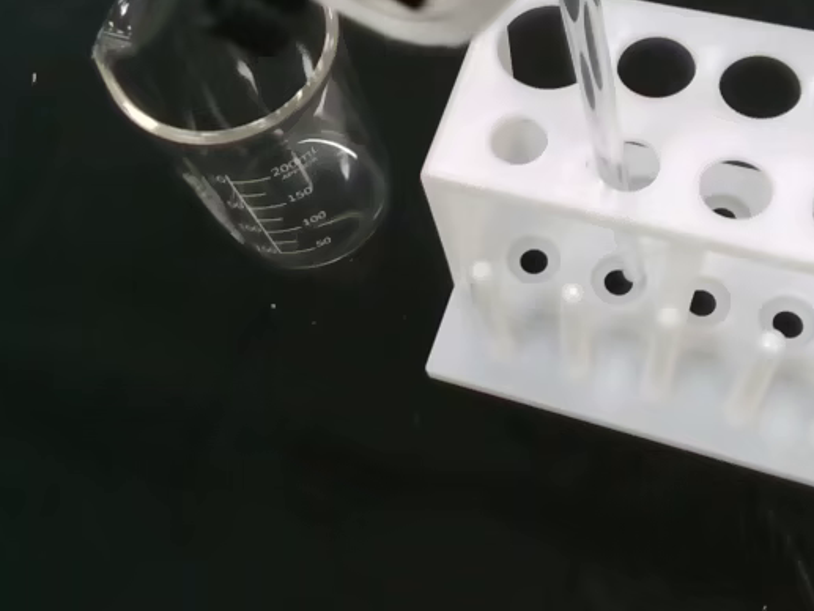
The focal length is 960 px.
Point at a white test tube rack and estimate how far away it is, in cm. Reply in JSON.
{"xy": [802, 336], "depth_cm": 31.6}
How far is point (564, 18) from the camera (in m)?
0.192
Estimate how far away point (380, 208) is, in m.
0.349
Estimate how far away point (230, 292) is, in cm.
34.8
